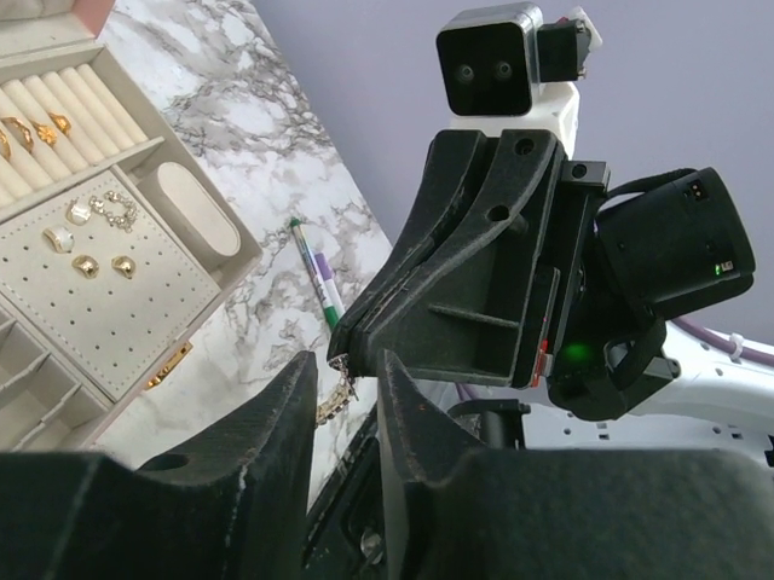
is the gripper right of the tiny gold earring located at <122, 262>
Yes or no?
Yes
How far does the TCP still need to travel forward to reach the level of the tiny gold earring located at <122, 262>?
11.7 centimetres
